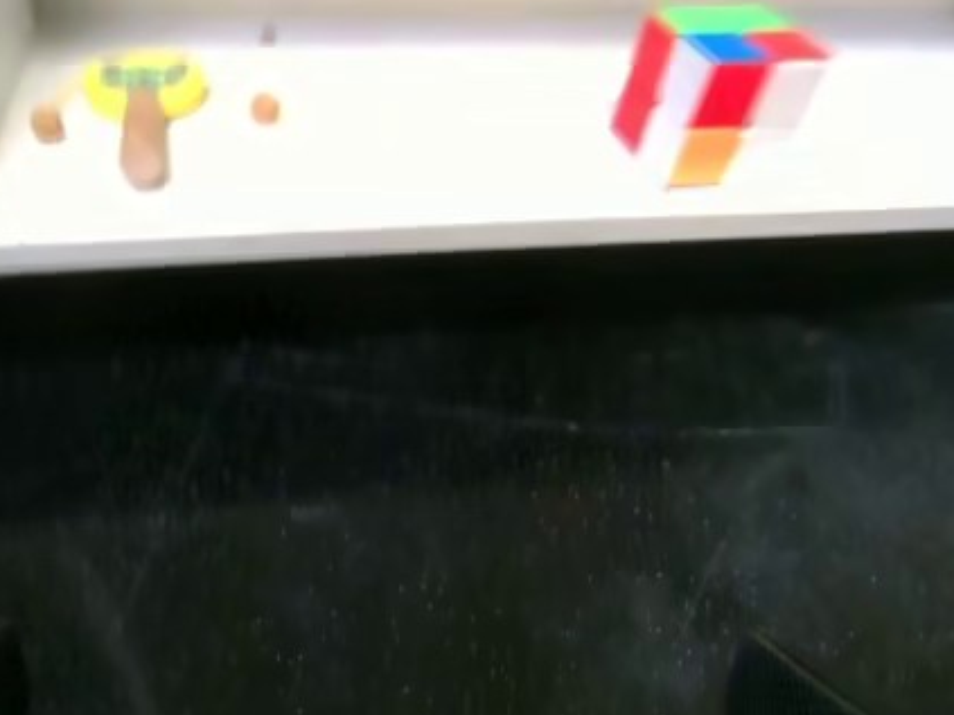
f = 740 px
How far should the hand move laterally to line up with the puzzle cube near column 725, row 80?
Right: 11.8 centimeters
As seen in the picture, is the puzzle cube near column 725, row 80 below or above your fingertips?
Above
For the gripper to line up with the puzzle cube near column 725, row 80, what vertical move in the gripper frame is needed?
Up: 5.3 centimeters
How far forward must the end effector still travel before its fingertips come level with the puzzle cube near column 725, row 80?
Around 21.0 centimeters
